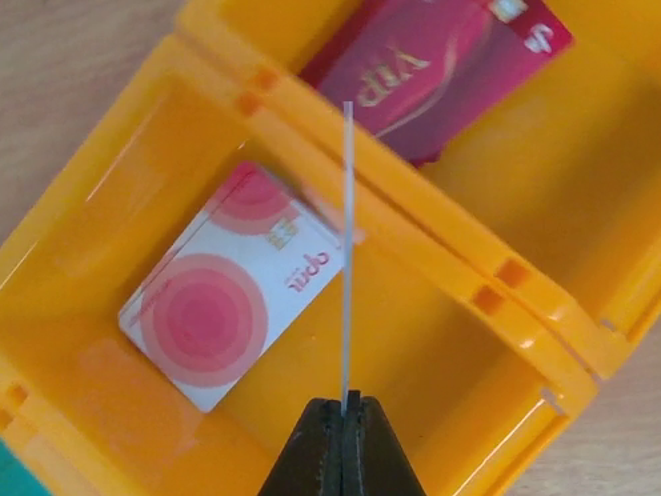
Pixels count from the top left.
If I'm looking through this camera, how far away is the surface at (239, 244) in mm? 210 mm
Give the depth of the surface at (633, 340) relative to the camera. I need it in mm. 169 mm
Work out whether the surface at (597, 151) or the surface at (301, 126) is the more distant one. the surface at (597, 151)
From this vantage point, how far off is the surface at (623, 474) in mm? 205 mm
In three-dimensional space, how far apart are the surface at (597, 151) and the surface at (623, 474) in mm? 129 mm
